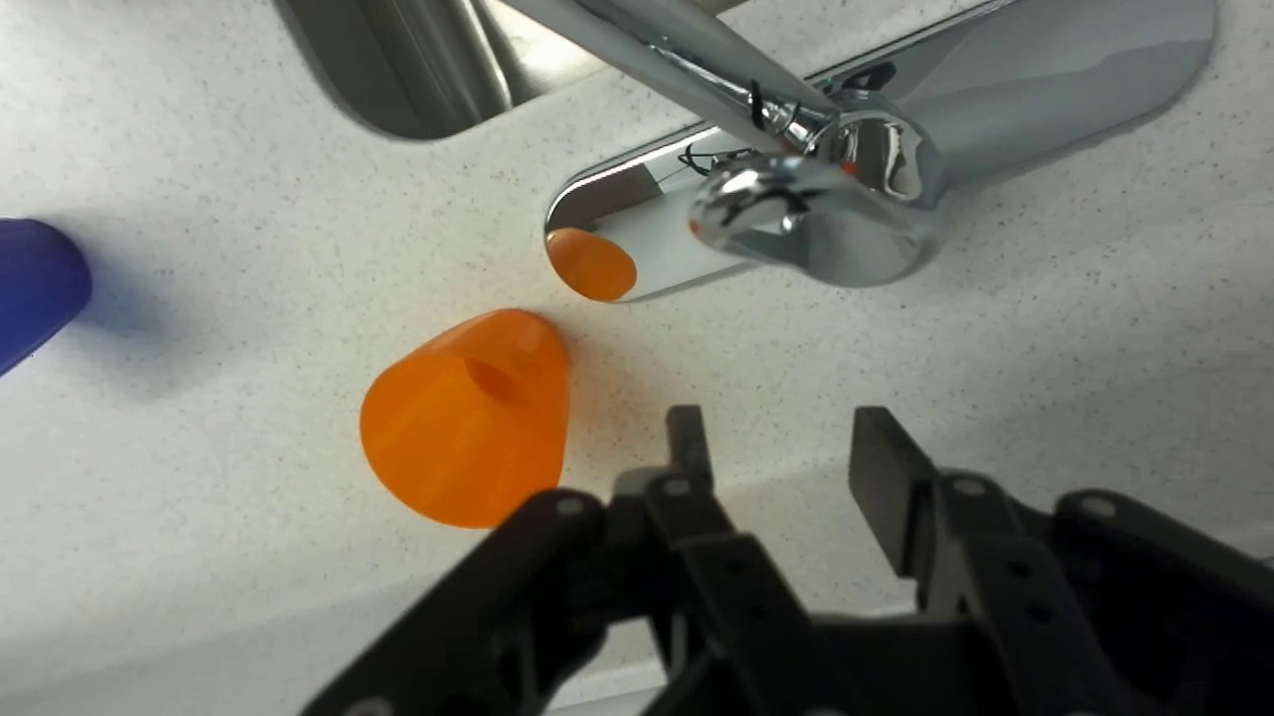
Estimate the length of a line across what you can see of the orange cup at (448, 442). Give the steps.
True size ~ 9.0 cm
Edges: (382, 485), (570, 363)
Size in the image = sqrt((570 - 382)**2 + (485 - 363)**2) = 224 px
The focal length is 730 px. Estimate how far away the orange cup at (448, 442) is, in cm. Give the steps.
Depth = focal length * true size / size in the image = 730 * 9.0 / 224 = 29.3 cm
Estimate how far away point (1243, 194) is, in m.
0.279
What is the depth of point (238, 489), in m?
0.391
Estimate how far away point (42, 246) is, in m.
0.326
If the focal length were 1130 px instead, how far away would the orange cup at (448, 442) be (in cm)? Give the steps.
Depth = focal length * true size / size in the image = 1130 * 9.0 / 224 = 45.4 cm
